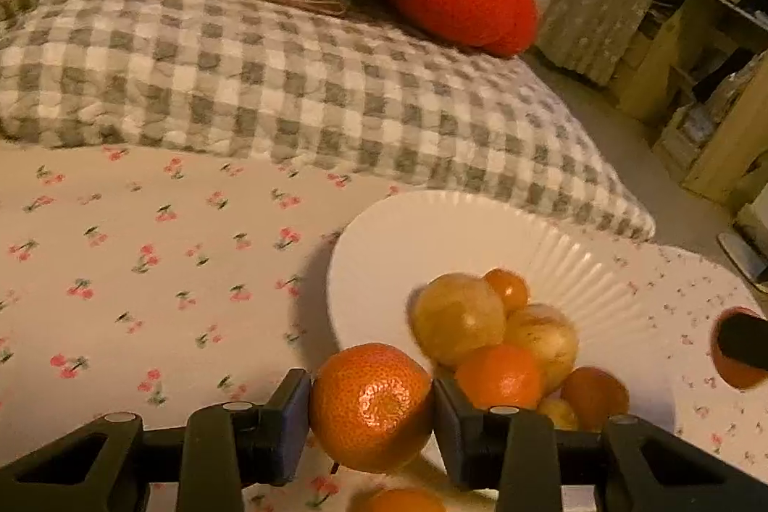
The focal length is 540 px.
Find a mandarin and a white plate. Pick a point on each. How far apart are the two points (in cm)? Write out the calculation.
Mandarin: at (372, 406), depth ≈ 13.3 cm
White plate: at (423, 234), depth ≈ 31.3 cm
Difference in the image plane ≈ 6.0 cm
Depth difference = 31.3 − 13.3 = 18.0 cm
Total distance = √(difference in the image plane² + depth difference²) = √(6.0² + 18.0²) = 19.0 cm
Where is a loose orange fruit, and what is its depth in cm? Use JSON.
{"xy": [399, 511], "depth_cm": 19.4}
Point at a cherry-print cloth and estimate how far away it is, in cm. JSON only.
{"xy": [61, 271], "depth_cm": 24.4}
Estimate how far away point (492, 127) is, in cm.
40.9
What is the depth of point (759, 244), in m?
1.597
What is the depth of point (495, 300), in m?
0.266
